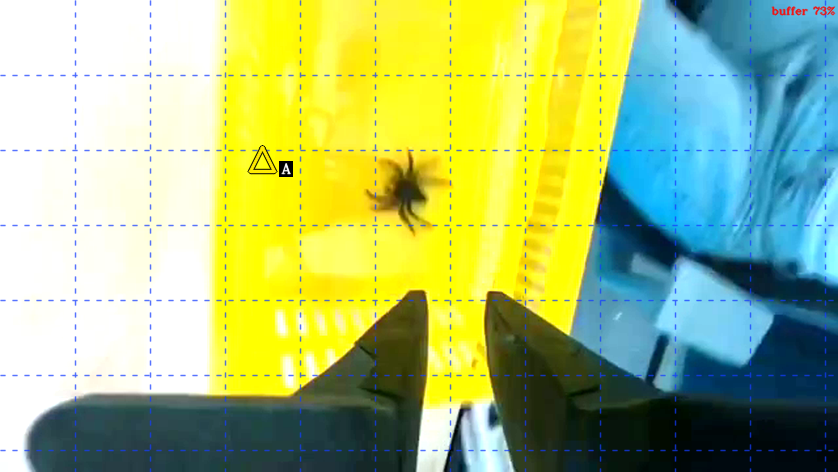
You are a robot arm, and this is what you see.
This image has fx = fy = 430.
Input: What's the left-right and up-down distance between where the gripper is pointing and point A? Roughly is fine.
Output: 0.07 metres left, 0.03 metres up
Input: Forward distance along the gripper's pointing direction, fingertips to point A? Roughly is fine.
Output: 0.05 metres
